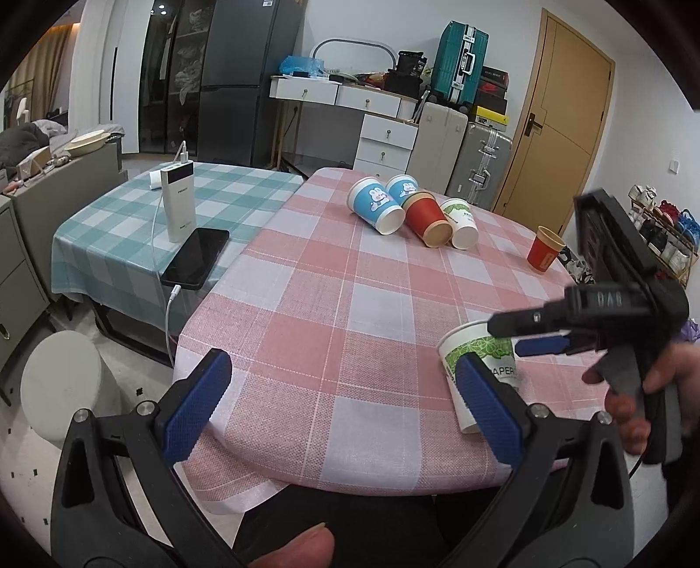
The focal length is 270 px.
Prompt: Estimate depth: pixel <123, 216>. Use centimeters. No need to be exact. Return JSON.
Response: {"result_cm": 53}

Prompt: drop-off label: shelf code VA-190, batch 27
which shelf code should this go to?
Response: it should go to shelf code VA-190.

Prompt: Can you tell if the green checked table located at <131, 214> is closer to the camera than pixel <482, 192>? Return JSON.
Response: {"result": true}

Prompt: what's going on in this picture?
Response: a black gripper with blue pads is near a paper cup on a checked tablecloth, with more cups, a second table, suitcases and a door further back.

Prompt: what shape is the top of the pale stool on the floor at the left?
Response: the top of the stool is round.

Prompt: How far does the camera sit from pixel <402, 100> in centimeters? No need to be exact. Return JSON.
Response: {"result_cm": 146}

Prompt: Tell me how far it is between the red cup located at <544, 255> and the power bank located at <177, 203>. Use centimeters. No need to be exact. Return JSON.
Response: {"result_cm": 76}

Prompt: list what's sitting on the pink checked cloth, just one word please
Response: cups

